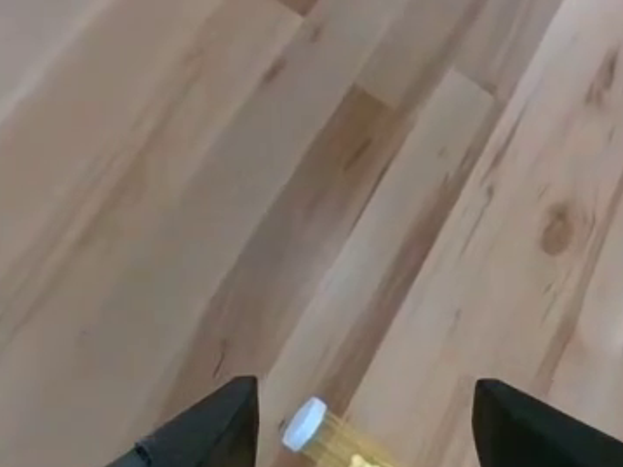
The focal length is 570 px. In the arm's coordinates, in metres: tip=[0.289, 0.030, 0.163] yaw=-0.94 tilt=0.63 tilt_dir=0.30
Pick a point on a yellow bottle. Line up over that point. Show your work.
Yellow bottle: at (319, 434)
Where the gripper would land: (264, 430)
Offset right in the picture: about 0.028 m
Offset up in the picture: about -0.002 m
Picture right, in the arm's axes = (cos(yaw), sin(yaw)) = (cos(-0.94), sin(-0.94)) = (0.590, -0.808)
Picture up, in the arm's axes = (-sin(yaw), cos(yaw)) = (0.808, 0.590)
Move = offset right * picture right + offset up * picture up = 0.028 * (0.590, -0.808) + (-0.002) * (0.808, 0.590) = (0.015, -0.024) m
Target = tip + move = (0.289, 0.030) + (0.015, -0.024) = (0.304, 0.006) m
Distance to move = sqrt(0.015^2 + (-0.024)^2) = 0.028 m
Lined up already (within 0.02 m)? 0.028 >= 0.02, so no
